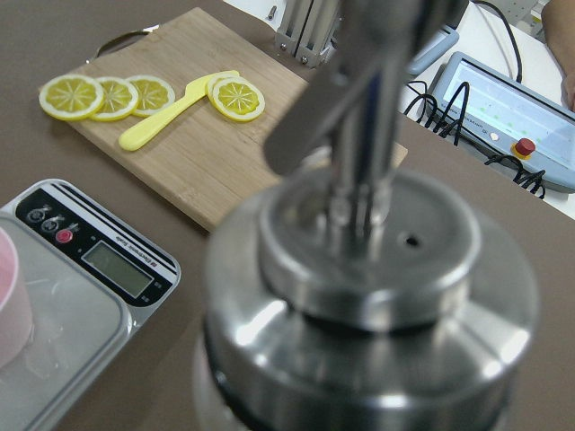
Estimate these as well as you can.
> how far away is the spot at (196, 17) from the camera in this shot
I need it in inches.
20.7 in.
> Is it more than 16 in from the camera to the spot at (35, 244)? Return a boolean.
false
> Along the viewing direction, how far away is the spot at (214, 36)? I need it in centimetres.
Approximately 51.7 cm.
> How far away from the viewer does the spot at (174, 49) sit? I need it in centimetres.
I'd estimate 48.5 cm.
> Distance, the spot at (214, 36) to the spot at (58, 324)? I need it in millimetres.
approx 385 mm
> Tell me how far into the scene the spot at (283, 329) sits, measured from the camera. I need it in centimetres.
About 11.0 cm from the camera.
